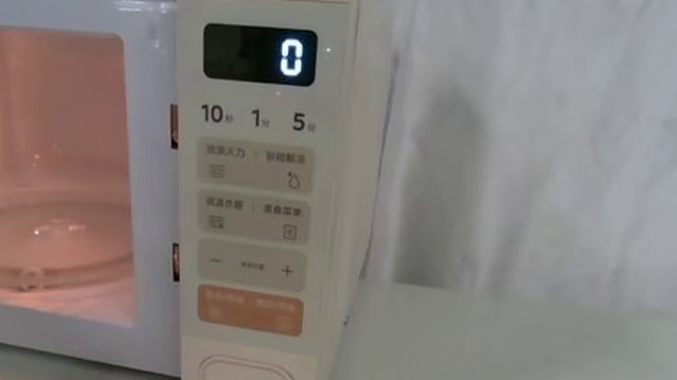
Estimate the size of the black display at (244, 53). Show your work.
Physical size ≈ 5.1 cm
Opposite edges: (204, 50), (316, 59)
Size in the image = √((316 - 204)² + (59 - 50)²) = 112 px
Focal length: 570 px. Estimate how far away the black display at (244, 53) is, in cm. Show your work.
Depth = focal length · physical size / size in the image = 570 · 5.1 / 112 = 26.0 cm
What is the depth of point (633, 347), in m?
0.478
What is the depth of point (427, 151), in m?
0.598
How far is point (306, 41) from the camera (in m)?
0.248
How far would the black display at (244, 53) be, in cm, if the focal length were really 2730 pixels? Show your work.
Depth = focal length · physical size / size in the image = 2730 · 5.1 / 112 = 124.3 cm
